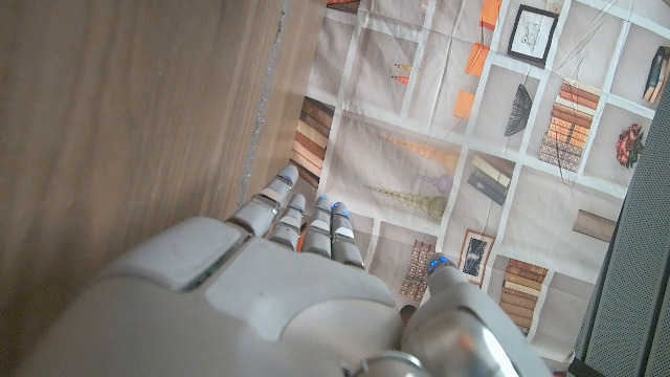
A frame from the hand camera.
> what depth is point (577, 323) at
60.9cm.
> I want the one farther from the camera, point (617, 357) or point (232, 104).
Point (617, 357).
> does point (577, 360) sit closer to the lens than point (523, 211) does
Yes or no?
No.
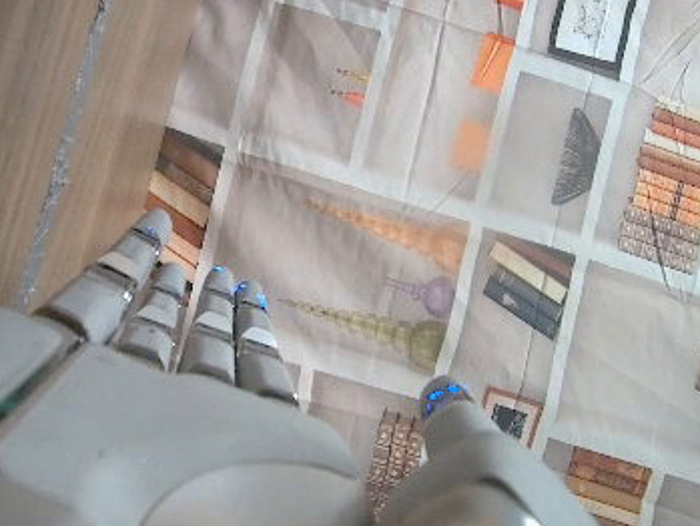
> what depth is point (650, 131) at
66.1cm.
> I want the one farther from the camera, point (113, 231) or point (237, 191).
Point (237, 191).
